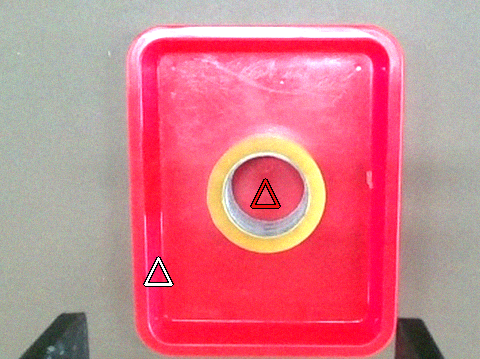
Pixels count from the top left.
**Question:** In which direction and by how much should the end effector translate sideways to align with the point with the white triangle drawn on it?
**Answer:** left 11.3 centimetres

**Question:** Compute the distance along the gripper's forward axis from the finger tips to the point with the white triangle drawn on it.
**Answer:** 37.2 centimetres

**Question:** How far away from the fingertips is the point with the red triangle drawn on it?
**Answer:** 38.2 centimetres

